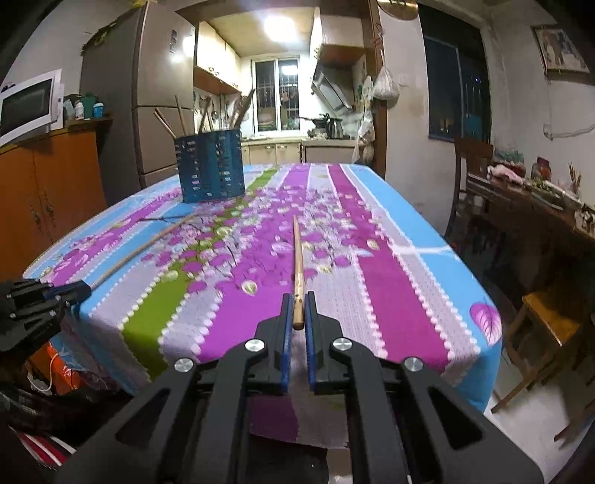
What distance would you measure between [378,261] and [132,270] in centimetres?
28.1

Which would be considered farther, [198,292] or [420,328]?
[198,292]

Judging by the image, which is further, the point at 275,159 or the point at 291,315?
the point at 275,159

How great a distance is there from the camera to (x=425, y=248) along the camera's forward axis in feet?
0.797

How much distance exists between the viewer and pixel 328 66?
186.3 centimetres

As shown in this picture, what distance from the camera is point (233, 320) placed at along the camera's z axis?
159 mm

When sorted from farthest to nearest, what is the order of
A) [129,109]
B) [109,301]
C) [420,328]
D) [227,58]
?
[227,58], [129,109], [109,301], [420,328]

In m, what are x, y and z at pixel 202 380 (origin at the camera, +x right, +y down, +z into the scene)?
(-0.033, 0.046, 0.064)

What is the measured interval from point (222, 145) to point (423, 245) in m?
0.371

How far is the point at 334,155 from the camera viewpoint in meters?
1.740

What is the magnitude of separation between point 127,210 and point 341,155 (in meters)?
1.640

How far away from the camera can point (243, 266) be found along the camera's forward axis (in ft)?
0.739

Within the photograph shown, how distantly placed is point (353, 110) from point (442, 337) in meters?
2.556

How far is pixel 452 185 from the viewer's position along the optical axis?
1.554 m

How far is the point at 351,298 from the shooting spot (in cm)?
17.8

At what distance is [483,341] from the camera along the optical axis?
117 millimetres

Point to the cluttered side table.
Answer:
[539,193]

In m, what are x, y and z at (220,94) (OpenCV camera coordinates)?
(-1.238, -2.385, 2.856)
